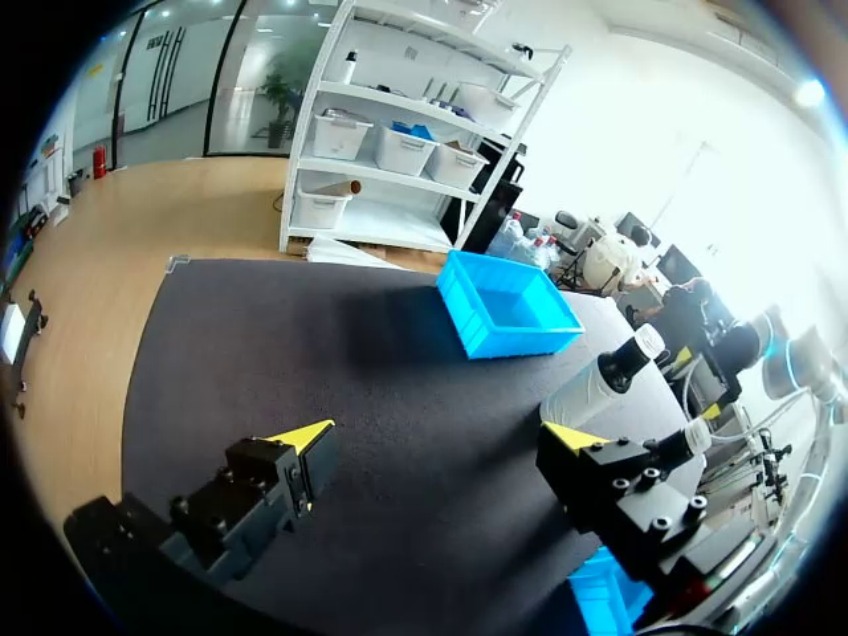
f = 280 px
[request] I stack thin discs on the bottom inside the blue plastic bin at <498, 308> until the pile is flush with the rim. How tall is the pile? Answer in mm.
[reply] ~66mm.
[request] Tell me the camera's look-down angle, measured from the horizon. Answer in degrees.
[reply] ~42°.
